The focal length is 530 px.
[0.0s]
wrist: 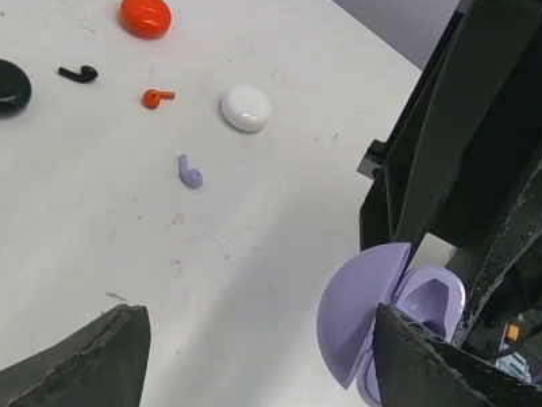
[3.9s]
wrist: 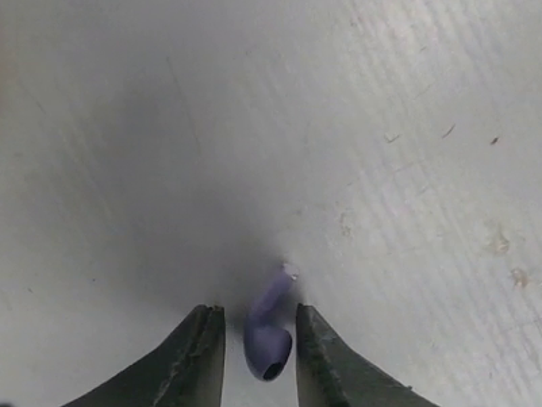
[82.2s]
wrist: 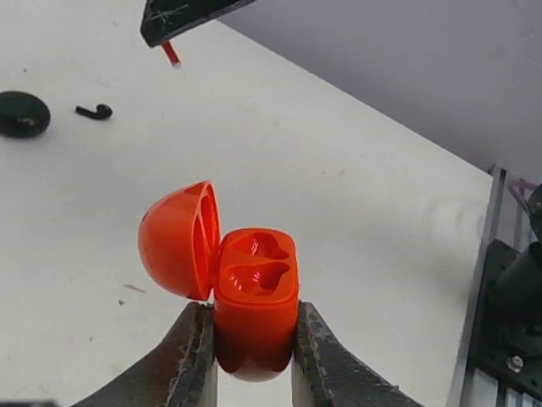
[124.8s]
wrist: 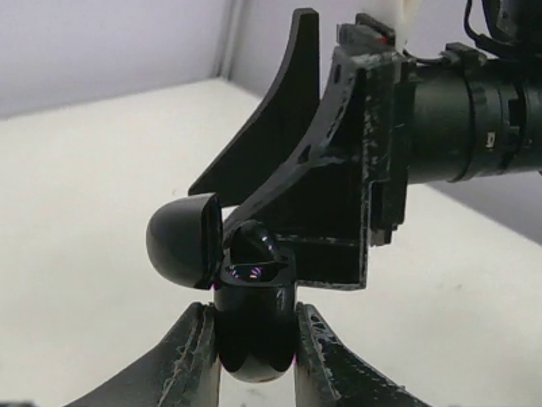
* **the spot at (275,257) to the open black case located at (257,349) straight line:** 2.3 cm
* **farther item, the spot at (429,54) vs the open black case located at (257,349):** The spot at (429,54)
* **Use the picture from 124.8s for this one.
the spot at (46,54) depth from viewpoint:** 68.8 cm
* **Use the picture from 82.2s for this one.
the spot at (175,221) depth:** 12.3 cm
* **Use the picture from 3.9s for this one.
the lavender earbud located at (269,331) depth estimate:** 14.7 cm
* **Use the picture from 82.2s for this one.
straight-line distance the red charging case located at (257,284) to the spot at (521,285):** 40.9 cm
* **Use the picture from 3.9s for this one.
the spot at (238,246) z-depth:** 14.4 cm
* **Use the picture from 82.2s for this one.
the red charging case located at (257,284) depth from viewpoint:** 12.7 cm
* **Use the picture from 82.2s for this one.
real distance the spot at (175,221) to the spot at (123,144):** 37.6 cm
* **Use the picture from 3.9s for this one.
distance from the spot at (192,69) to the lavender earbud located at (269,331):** 7.3 cm
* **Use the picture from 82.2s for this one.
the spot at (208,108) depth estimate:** 58.1 cm
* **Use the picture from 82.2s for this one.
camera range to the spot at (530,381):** 43.0 cm
